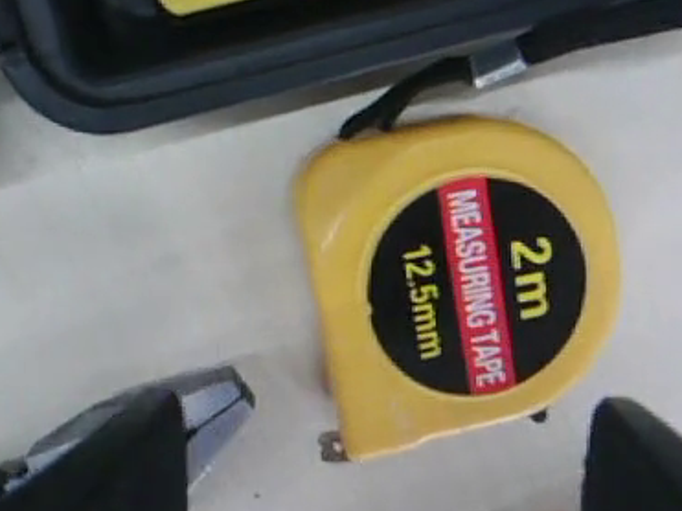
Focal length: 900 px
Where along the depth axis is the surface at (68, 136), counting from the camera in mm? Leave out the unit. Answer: 168
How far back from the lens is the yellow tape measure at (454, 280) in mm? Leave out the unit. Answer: 162
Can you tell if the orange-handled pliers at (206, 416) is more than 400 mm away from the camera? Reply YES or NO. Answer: NO
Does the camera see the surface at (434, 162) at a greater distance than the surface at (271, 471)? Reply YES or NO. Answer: NO
